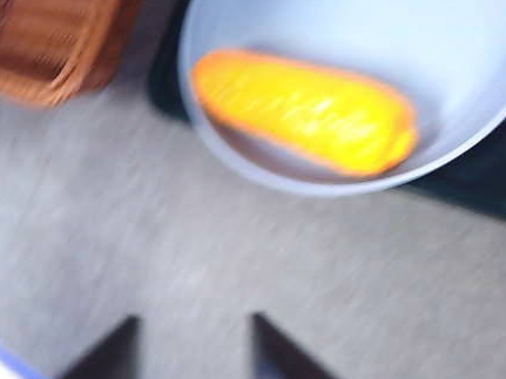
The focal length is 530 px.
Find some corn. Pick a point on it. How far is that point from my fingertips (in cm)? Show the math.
Where the fingertips would meet: at (196, 329), depth ~ 12.3 cm
Corn: at (307, 114), depth ~ 26.8 cm
Forward = object depth - fingertip depth = 26.8 - 12.3 = 14.5 cm
Right of the fingertips ~ 5.7 cm
Down from the fingertips ~ -7.4 cm
Straight-line distance = sqrt(forward**2 + right**2 + down**2) = sqrt(14.5**2 + 5.7**2 + (-7.4)**2) = 17.2 cm
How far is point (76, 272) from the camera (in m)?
0.378
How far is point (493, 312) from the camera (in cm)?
25.5
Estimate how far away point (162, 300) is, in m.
0.340
